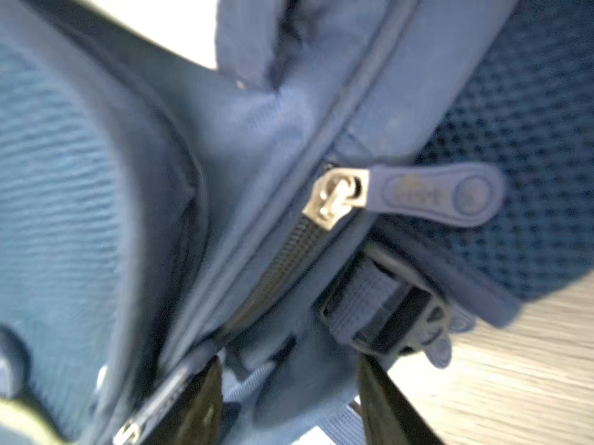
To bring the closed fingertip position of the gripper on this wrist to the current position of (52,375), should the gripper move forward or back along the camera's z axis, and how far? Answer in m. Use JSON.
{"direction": "back", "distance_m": 0.026}

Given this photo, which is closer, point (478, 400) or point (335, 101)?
point (335, 101)

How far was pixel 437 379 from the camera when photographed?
112mm

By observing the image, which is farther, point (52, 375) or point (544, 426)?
point (544, 426)

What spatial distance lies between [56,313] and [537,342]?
0.162m

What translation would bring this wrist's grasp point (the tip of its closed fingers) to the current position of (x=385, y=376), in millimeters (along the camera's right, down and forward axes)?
(30, -6, -16)

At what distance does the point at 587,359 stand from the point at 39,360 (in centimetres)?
18.6

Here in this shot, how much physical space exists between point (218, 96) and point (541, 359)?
0.478ft

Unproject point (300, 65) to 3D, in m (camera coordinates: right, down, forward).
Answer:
(0.001, -0.030, 0.052)

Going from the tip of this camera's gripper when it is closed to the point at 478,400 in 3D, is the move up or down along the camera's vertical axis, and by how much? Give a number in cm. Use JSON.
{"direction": "down", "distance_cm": 2.2}

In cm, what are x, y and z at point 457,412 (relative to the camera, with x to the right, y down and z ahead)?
(7.2, 8.0, 11.2)

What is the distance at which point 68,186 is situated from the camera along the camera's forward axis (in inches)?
1.96

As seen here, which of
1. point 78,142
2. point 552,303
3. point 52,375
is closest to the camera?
point 78,142

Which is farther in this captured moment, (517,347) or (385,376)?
(517,347)

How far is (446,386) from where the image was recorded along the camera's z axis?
0.111 meters

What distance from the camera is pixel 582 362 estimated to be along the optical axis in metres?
0.097

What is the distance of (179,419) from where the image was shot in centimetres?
6.2

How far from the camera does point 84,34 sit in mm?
51

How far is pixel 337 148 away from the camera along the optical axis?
0.183ft

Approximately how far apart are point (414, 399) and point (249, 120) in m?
0.133

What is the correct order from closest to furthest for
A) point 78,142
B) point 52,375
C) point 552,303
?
point 78,142, point 52,375, point 552,303

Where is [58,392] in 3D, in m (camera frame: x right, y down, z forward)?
(-0.068, 0.045, 0.069)

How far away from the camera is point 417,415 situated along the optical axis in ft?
0.212

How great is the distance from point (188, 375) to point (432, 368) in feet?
0.336

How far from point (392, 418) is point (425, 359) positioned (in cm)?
5.8

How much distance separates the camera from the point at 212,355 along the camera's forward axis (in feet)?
0.247

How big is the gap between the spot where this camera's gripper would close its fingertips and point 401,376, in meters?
0.058
